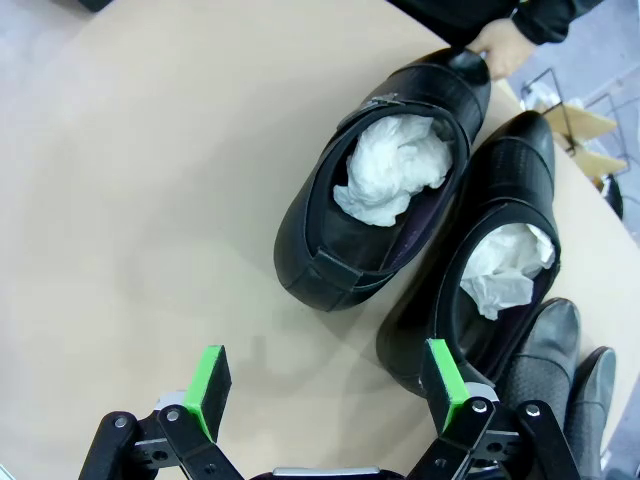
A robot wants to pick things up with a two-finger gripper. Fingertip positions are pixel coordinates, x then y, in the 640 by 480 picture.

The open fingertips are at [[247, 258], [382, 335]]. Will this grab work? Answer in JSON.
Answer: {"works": false, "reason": "slips"}

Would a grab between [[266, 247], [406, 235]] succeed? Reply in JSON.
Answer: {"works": false, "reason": "finger_hits_object"}

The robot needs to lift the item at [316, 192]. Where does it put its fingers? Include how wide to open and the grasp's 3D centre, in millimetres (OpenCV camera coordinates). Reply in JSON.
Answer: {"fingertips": [[280, 198], [412, 270]], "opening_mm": 90, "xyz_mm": [16, -7, 213]}

